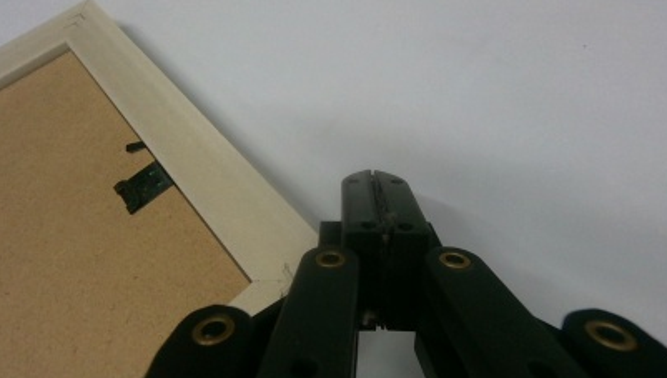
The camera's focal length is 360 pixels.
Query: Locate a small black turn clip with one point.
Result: (142, 187)
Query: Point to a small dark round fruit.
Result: small dark round fruit not found
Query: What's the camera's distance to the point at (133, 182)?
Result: 5.5 in
